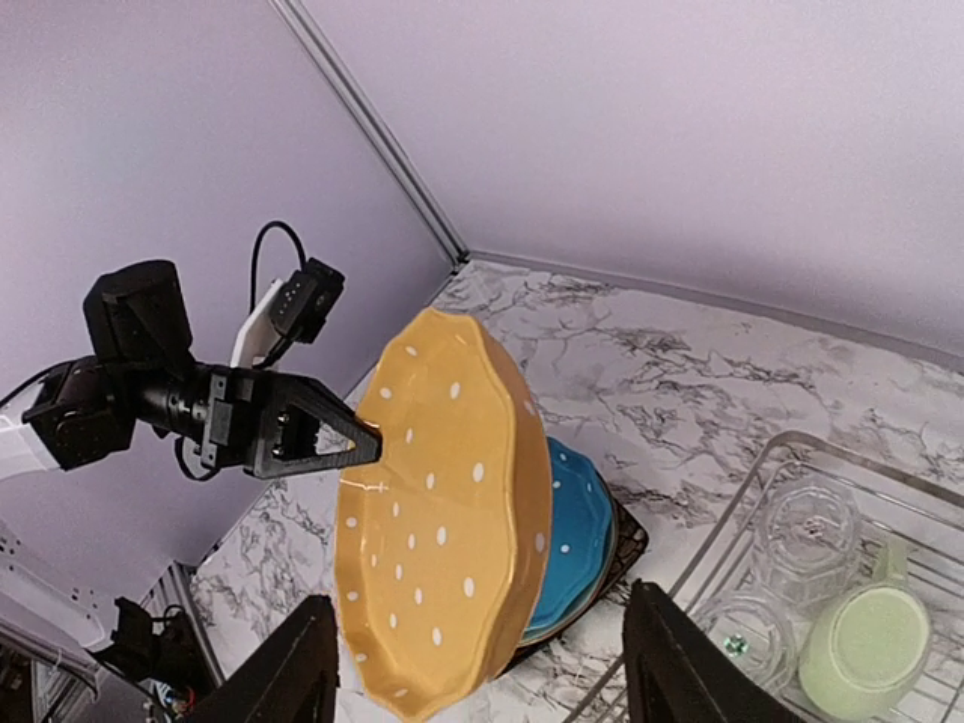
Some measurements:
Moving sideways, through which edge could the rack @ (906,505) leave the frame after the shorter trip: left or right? right
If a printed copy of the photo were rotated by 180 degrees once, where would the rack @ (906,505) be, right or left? left
